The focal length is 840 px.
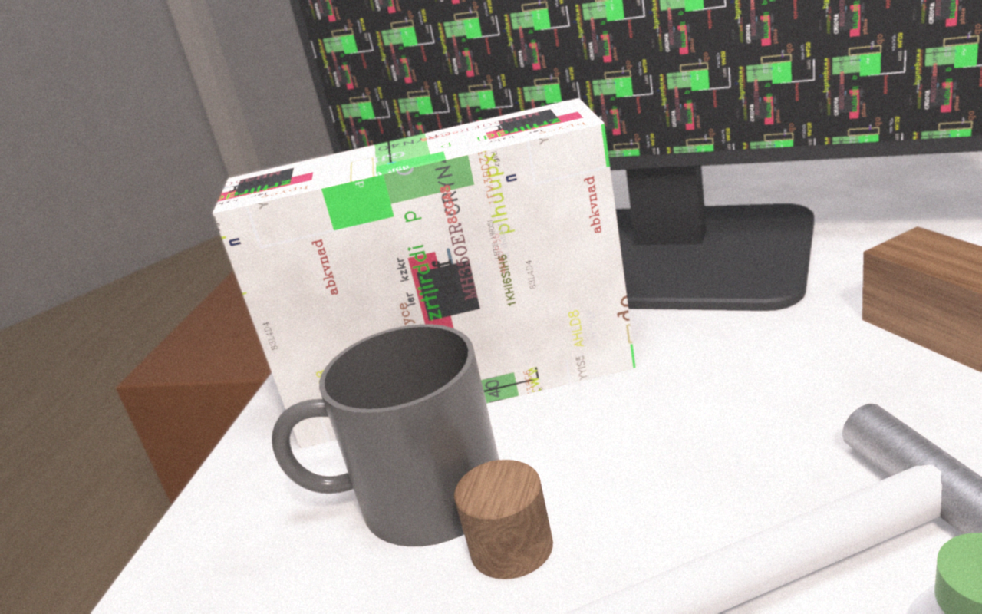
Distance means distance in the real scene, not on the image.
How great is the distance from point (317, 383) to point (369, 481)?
114mm

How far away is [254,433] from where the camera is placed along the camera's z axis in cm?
58.2

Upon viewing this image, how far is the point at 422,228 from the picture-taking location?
497mm

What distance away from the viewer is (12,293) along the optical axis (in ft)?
10.281

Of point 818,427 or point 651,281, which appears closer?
point 818,427

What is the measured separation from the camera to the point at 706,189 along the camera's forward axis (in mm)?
803

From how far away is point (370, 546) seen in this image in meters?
0.460

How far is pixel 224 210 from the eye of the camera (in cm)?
47.6

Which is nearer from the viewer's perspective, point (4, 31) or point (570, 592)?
point (570, 592)

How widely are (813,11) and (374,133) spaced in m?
0.359

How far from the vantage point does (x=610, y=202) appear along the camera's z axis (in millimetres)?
506

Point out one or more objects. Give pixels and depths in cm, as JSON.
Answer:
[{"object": "monitor", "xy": [668, 106], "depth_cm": 62.5}, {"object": "box", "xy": [439, 252], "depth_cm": 50.6}]

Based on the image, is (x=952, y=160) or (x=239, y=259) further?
(x=952, y=160)

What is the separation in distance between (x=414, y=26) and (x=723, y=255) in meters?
0.302

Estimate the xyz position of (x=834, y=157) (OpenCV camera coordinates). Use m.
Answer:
(0.245, -0.106, 0.602)

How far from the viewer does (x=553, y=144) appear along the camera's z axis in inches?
19.11

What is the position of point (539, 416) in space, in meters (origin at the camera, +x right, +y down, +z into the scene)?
(0.031, 0.069, 0.536)

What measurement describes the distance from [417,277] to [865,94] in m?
0.330
